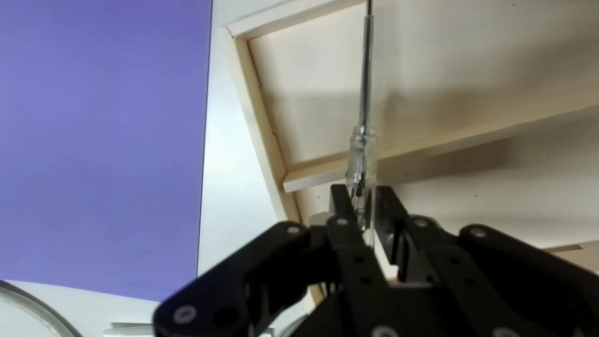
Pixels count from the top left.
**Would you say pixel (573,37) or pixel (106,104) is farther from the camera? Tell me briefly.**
Probably pixel (106,104).

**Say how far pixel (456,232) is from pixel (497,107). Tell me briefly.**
Estimated: 77 millimetres.

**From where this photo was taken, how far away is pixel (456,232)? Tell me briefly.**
Maybe 212 millimetres.

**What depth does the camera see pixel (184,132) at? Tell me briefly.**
It's roughly 212 millimetres from the lens.

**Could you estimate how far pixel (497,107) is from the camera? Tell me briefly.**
It's about 192 millimetres away.

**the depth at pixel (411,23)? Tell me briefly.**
Somewhere near 182 millimetres.

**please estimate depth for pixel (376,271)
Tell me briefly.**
The camera is 93 millimetres from pixel (376,271).

